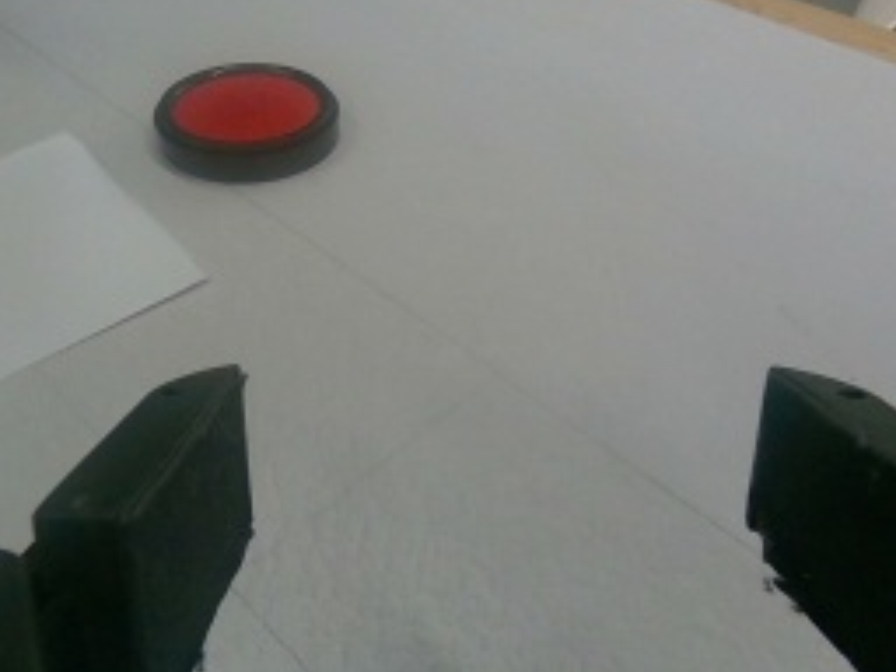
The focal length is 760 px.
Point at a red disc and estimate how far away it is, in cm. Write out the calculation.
Location: (246, 106)
Endpoints: (173, 106), (320, 106)
Span in pixels = 320 − 173 = 147 px
Actual span ≈ 5.5 cm
Depth = focal length × actual span / span in pixels = 760 × 5.5 / 147 = 28.4 cm
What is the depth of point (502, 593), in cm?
16.9
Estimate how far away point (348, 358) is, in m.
0.217
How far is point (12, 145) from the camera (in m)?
0.289
